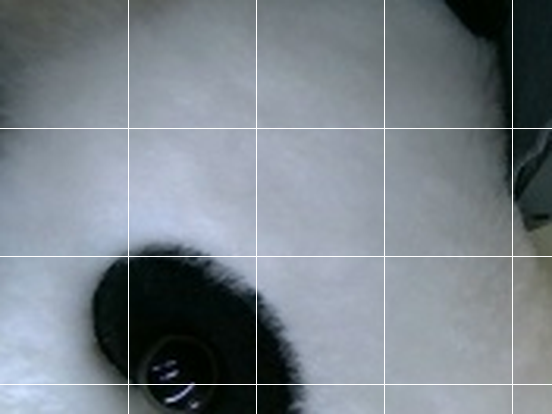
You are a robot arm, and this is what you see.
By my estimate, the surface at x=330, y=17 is 9 centimeters from the camera.
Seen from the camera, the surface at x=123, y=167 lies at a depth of 9 centimeters.
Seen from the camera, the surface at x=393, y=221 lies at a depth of 9 centimeters.
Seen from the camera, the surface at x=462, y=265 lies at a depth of 9 centimeters.
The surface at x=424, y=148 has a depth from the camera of 9 centimeters.
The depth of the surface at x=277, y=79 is 9 centimeters.
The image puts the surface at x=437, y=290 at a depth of 9 centimeters.
